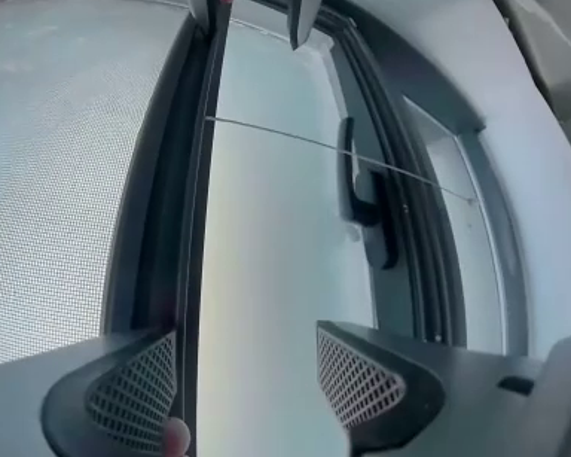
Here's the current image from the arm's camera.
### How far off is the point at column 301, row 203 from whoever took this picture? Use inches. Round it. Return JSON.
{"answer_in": 10}

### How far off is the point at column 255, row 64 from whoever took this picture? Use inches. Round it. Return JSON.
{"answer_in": 12}

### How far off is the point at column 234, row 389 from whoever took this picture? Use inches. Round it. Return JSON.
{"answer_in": 6}

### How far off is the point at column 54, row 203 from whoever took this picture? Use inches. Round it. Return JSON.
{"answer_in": 4}

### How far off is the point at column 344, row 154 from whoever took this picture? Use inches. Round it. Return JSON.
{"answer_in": 10}

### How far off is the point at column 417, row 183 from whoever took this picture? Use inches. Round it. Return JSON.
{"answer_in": 10}

